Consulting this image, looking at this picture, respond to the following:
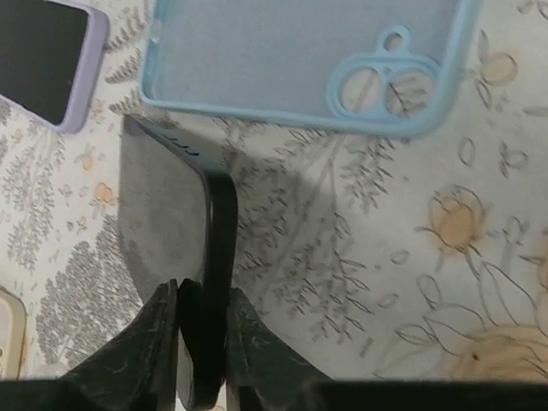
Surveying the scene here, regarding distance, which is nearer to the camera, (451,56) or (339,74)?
(451,56)

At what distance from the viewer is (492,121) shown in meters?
0.16

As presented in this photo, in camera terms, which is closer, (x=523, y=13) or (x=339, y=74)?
(x=523, y=13)

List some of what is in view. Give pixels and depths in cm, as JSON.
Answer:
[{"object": "black phone", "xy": [166, 214], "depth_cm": 15.9}]

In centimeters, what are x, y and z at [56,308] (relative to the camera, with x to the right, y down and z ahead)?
(-13.9, 6.6, 29.5)

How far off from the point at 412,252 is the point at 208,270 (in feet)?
0.26

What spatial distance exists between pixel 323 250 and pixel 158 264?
2.47 inches

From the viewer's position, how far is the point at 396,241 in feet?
0.57

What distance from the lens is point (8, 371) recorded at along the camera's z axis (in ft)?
1.04

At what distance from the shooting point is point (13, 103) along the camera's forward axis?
12.66 inches

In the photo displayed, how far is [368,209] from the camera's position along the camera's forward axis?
180 mm

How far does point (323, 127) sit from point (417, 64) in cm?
3.9

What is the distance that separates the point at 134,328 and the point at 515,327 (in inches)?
4.41

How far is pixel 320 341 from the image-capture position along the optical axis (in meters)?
0.19

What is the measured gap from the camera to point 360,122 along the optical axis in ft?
0.60

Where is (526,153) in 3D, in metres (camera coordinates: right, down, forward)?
(0.073, -0.015, 0.154)

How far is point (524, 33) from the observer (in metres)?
0.16
